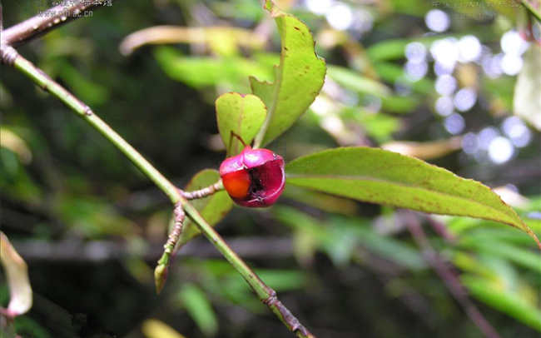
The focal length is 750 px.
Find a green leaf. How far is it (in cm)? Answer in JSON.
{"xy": [400, 185], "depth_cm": 11.9}
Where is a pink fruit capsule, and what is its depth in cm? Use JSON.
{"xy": [254, 177], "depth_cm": 11.3}
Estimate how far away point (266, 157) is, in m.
0.113
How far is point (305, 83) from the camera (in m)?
0.120
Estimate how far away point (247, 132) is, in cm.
12.1
